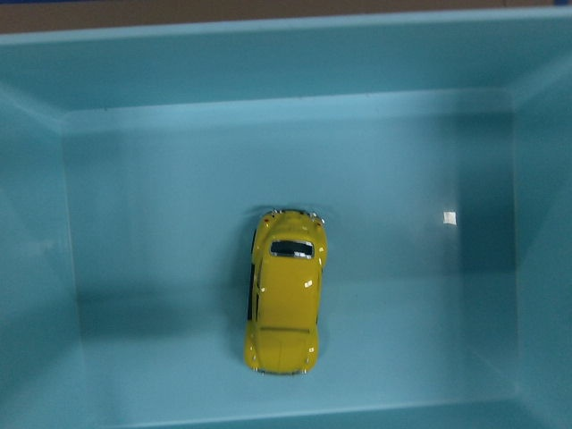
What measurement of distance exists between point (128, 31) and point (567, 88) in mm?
231

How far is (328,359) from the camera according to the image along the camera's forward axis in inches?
11.15

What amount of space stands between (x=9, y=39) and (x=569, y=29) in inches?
9.58

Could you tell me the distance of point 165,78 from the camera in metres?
0.22

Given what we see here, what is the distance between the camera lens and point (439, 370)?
0.28m

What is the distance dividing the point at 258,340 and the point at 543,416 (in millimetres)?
186

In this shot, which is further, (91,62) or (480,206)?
(480,206)

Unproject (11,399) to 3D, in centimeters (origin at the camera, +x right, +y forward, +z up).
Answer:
(-14.8, 22.0, -10.0)

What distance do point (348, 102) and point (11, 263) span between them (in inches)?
8.82

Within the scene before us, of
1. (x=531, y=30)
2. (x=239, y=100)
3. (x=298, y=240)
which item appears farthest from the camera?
(x=239, y=100)

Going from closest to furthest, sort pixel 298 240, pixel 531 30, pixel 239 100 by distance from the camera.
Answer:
pixel 531 30 → pixel 298 240 → pixel 239 100

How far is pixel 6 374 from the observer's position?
219 millimetres

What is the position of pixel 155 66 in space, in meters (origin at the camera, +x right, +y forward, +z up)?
(-0.064, 0.204, 0.073)

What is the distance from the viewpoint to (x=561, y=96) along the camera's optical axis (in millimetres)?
235

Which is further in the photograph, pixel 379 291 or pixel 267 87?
pixel 379 291

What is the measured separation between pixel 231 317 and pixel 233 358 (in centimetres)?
2.9

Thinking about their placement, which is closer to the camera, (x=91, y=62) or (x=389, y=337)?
(x=91, y=62)

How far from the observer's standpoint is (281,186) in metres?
0.28

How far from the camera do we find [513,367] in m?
0.28

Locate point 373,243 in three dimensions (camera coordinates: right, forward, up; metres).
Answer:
(0.059, 0.280, -0.021)

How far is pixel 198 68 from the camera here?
210 mm

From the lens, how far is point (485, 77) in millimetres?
254

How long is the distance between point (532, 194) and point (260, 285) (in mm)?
182
